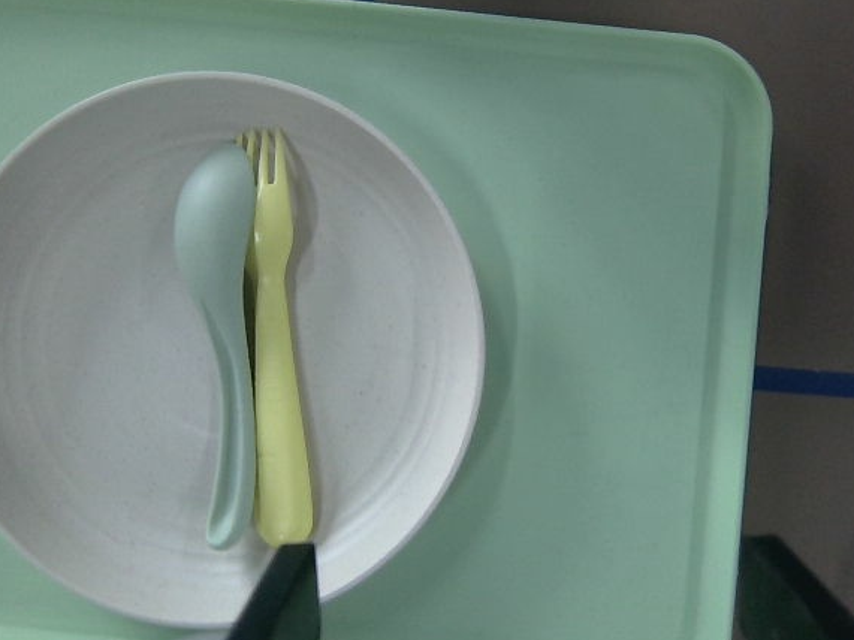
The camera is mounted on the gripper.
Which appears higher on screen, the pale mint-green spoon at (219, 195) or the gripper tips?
the pale mint-green spoon at (219, 195)
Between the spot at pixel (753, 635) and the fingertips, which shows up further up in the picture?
the fingertips
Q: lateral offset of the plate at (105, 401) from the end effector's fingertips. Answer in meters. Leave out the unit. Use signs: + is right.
-0.161
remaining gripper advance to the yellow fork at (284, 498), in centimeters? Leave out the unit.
10.7
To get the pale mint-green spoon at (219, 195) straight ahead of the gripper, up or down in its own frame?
up
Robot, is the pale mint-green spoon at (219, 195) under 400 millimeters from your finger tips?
yes
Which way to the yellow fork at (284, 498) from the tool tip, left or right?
left
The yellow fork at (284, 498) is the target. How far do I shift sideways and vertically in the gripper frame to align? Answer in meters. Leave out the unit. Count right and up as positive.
[-0.086, -0.029]
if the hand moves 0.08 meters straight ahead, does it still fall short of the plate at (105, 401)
yes
